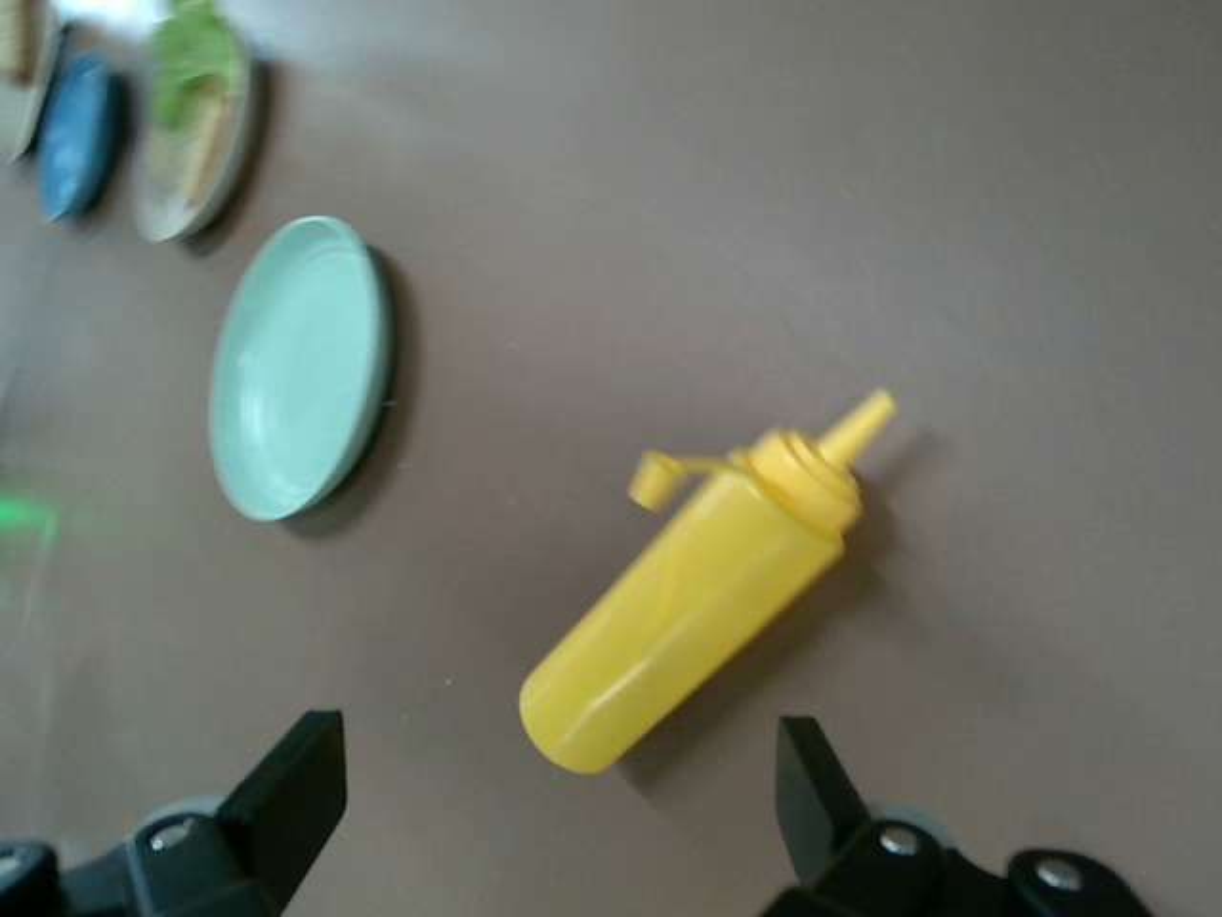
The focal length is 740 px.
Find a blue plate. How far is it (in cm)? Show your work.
Pixel: (79, 138)
Edges: (62, 217), (95, 52)
Apparent size = sqrt((95 - 62)^2 + (217 - 52)^2) = 168 px
True size ≈ 19.4 cm
Distance from the camera = focal length * true size / apparent size = 740 * 19.4 / 168 = 85.5 cm
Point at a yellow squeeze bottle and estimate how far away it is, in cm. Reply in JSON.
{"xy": [770, 516], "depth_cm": 23.6}
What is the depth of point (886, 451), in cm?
25.6
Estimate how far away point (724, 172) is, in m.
0.312
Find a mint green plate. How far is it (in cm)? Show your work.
Pixel: (302, 352)
Edges: (271, 518), (331, 218)
Apparent size = sqrt((331 - 271)^2 + (518 - 218)^2) = 306 px
True size ≈ 19.3 cm
Distance from the camera = focal length * true size / apparent size = 740 * 19.3 / 306 = 46.7 cm
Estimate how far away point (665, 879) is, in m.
0.287
